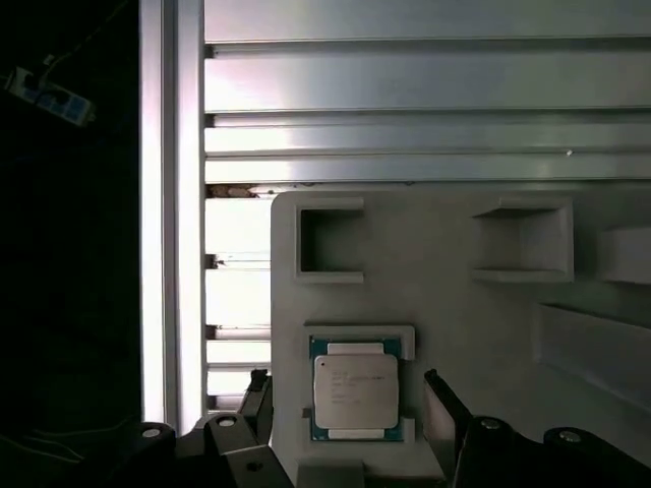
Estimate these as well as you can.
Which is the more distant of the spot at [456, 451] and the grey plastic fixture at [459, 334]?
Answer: The grey plastic fixture at [459, 334].
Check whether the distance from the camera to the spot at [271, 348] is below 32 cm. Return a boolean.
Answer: True
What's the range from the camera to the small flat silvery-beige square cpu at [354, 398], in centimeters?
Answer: About 20.3 cm.
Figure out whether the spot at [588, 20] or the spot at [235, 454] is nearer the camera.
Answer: The spot at [235, 454].
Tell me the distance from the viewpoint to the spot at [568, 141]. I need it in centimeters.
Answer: About 22.2 cm.
